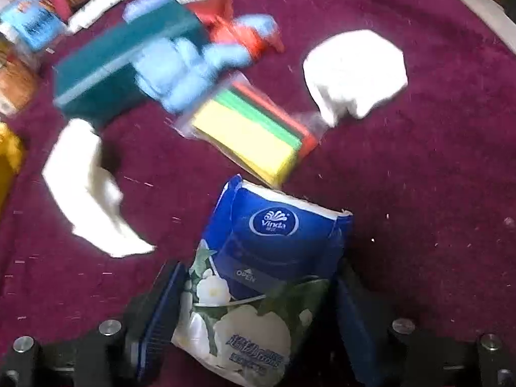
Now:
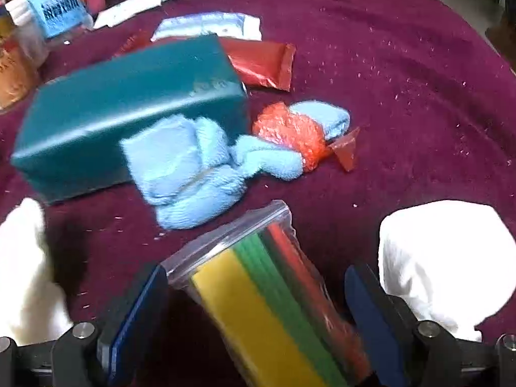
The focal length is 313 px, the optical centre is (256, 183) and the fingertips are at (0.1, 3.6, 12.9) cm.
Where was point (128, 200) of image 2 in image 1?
[142, 111]
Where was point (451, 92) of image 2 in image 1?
out of view
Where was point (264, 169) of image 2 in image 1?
[224, 61]
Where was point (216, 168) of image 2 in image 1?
[195, 65]
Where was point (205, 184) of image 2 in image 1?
[190, 75]
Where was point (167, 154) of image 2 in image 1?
[162, 61]
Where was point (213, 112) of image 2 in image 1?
[185, 33]
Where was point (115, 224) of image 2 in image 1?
[135, 128]
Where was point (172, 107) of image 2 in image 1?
[158, 39]
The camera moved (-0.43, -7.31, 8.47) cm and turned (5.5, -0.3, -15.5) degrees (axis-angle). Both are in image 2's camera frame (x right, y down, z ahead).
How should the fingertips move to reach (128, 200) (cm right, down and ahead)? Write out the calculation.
In image 1: (142, 111)
Lens distortion: too large to triangulate
Depth by eye ≈ 18.1 cm
Right of the camera ≈ -7.9 cm
Down from the camera ≈ 1.0 cm
Offset = (right, down, depth) - fingertips = (-7.9, 1.0, 18.1) - (0.1, 3.6, 12.9) = (-8.0, -2.6, 5.2) cm
Would the fingertips close on that exact spot? no
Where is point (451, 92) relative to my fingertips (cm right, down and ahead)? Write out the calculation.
In image 1: out of view, so can't triangulate
Depth by eye ≈ 23.5 cm
Right of the camera ≈ 17.7 cm
Down from the camera ≈ -8.3 cm
Offset = (right, down, depth) - fingertips = (17.7, -8.3, 23.5) - (0.1, 3.6, 12.9) = (17.6, -11.9, 10.6) cm
Would the fingertips close on that exact spot? no
